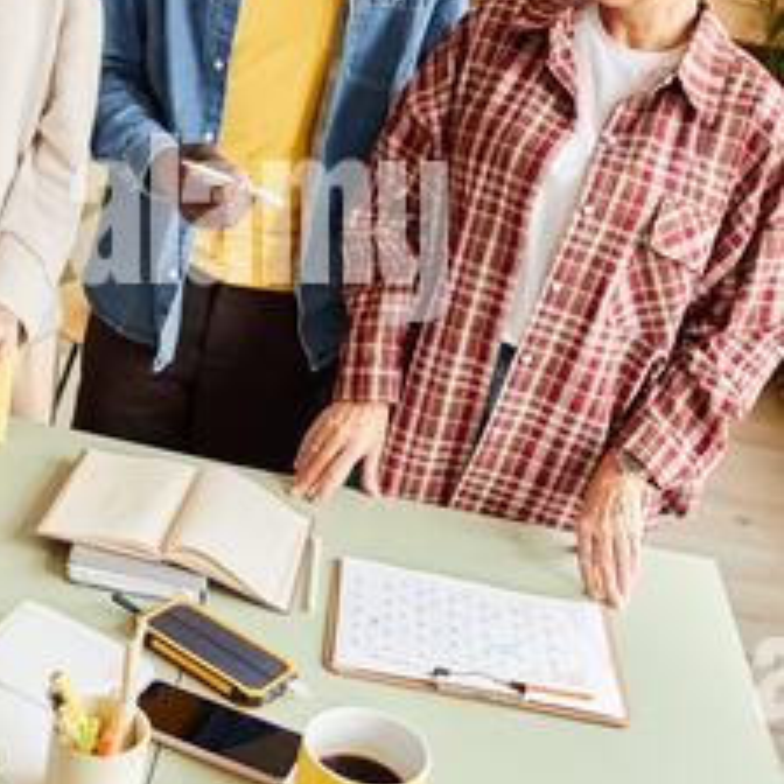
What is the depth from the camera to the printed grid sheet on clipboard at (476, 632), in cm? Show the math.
Opposite edges: (326, 618), (618, 672)
Actual span parallel to the image plane ≈ 28.8 cm
Span in pixels = √((618 - 326)² + (672 - 618)²) = 297 px
Focal length ≈ 1460 px
Depth = focal length × actual span / span in pixels = 1460 × 28.8 / 297 = 141.6 cm
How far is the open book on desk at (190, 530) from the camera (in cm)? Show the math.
Opposite edges: (61, 482), (305, 557)
Actual span parallel to the image plane ≈ 26.1 cm
Span in pixels = √((305 - 61)² + (557 - 482)²) = 255 px
Depth = focal length × actual span / span in pixels = 1460 × 26.1 / 255 = 149.4 cm
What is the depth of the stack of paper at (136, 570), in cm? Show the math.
Opposite edges: (64, 562), (207, 592)
Actual span parallel to the image plane ≈ 14.2 cm
Span in pixels = √((207 - 64)² + (592 - 562)²) = 146 px
Depth = focal length × actual span / span in pixels = 1460 × 14.2 / 146 = 142.0 cm
